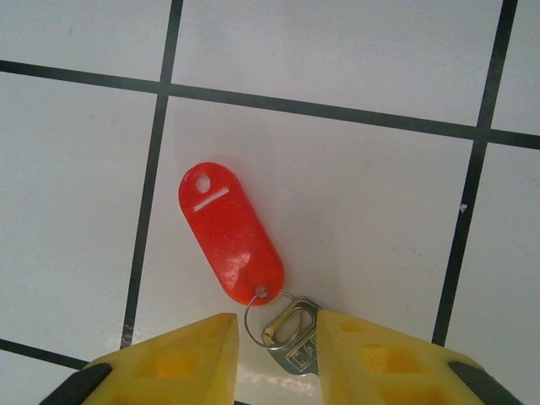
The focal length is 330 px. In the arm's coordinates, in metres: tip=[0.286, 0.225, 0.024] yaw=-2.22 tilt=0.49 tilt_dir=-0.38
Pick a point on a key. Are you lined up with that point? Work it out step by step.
Key: at (295, 350)
Where the gripper would land: (282, 314)
Error right in the picture ≈ 0.003 m
Error up in the picture ≈ -0.011 m
Picture right, in the arm's axes = (cos(yaw), sin(yaw)) = (cos(-2.22), sin(-2.22)) = (-0.605, -0.797)
Picture up, in the arm's axes = (-sin(yaw), cos(yaw)) = (0.797, -0.605)
Move = error right × picture right + error up × picture up = 0.003 × (-0.605, -0.797) + (-0.011) × (0.797, -0.605) = (-0.011, 0.004) m
New position = tip + move = (0.286, 0.225) + (-0.011, 0.004) = (0.275, 0.229) m
Distance to move = √((-0.011)² + 0.004²) = 0.012 m
Lined up (within 0.02 m)? 0.012 < 0.02, so yes
